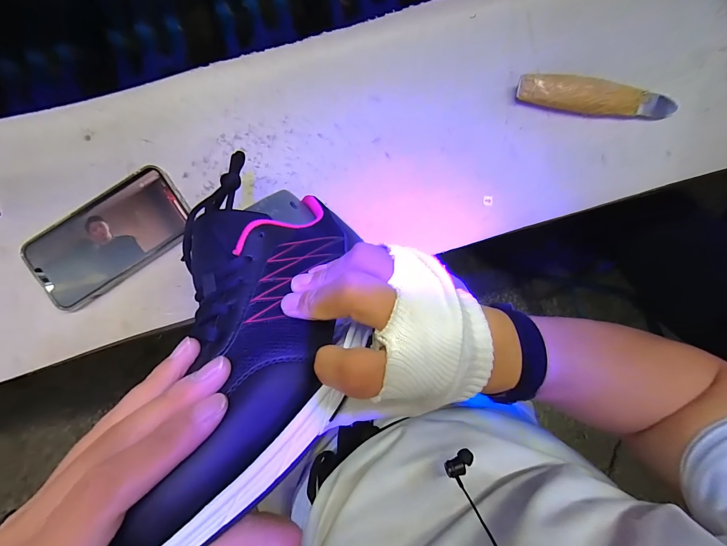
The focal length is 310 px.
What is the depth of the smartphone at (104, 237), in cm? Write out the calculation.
Opposite edges: (39, 283), (178, 193)
Actual size across the line of sight ≈ 17.0 cm
Apparent size = sqrt((178 - 39)^2 + (283 - 193)^2) = 166 px
Depth = focal length * actual size / apparent size = 310 * 17.0 / 166 = 31.7 cm
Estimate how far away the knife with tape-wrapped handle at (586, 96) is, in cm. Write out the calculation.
Opposite edges: (517, 86), (677, 108)
Actual size across the line of sight ≈ 17.1 cm
Apparent size = sqrt((677 - 517)^2 + (108 - 86)^2) = 162 px
Depth = focal length * actual size / apparent size = 310 * 17.1 / 162 = 32.7 cm
